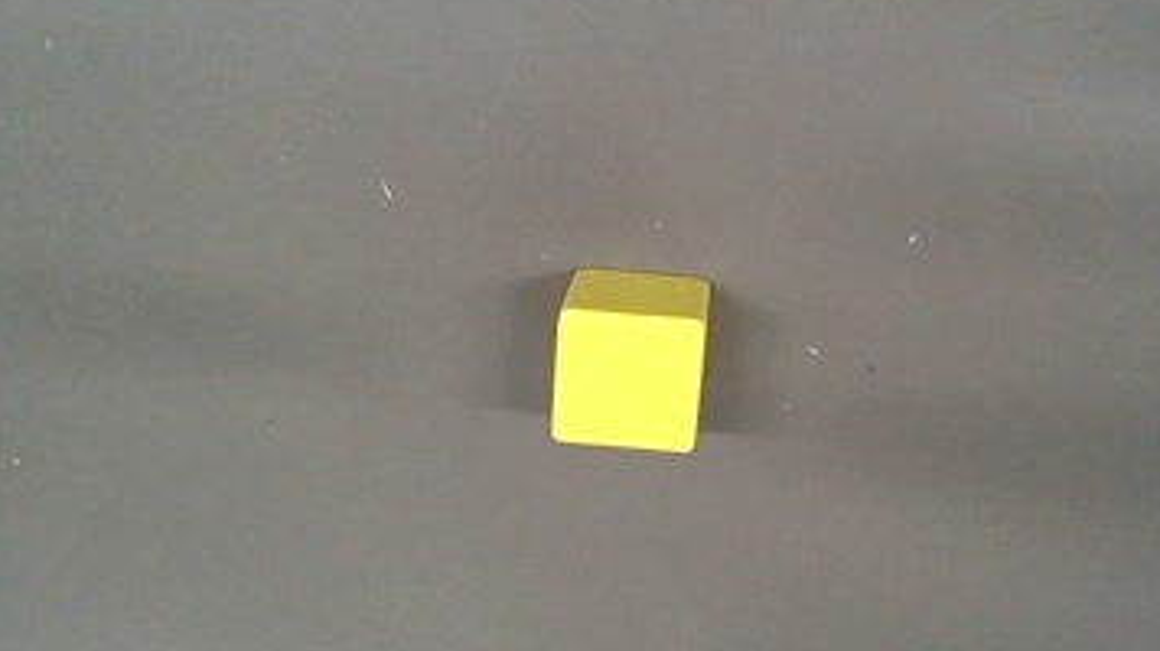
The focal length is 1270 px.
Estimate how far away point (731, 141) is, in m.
0.451
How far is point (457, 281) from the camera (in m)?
0.472
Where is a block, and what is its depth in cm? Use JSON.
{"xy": [630, 362], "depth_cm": 42.7}
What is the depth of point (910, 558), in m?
0.501
